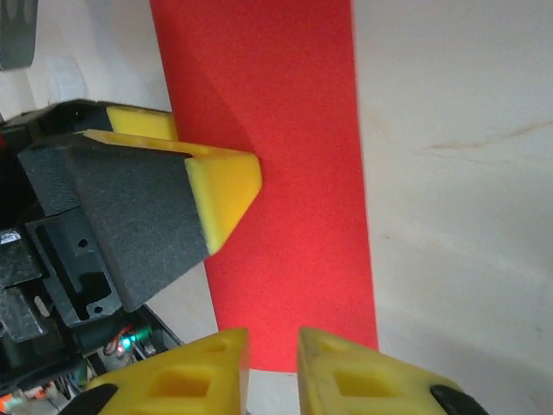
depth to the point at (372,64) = 4.8 inches.
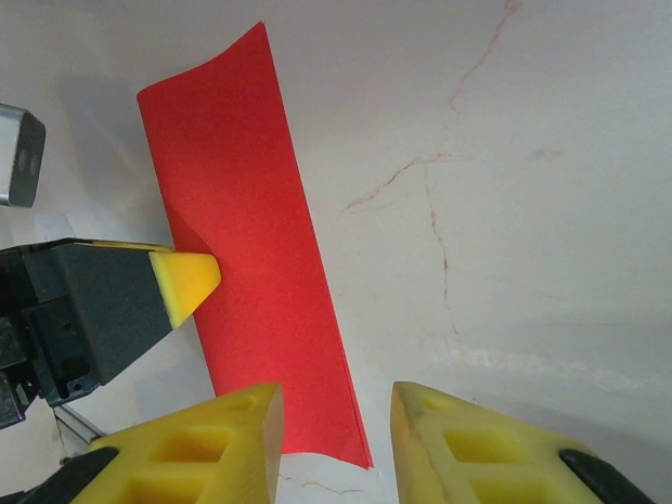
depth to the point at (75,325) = 6.6 inches.
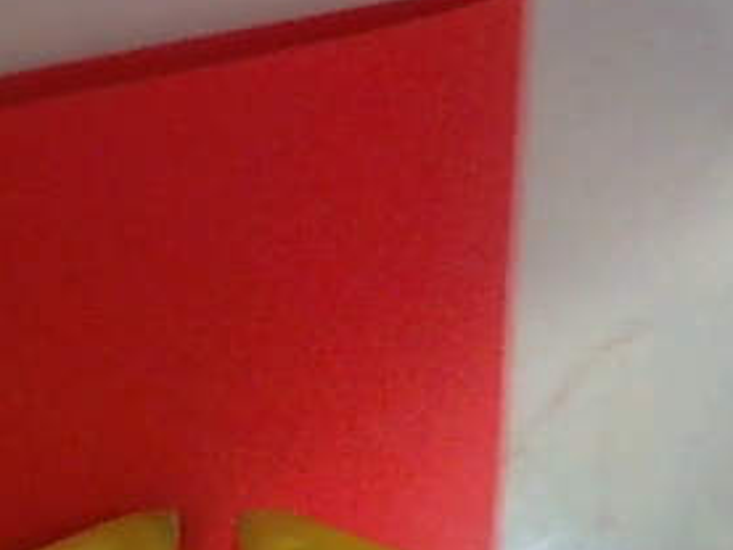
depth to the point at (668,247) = 6.7 inches.
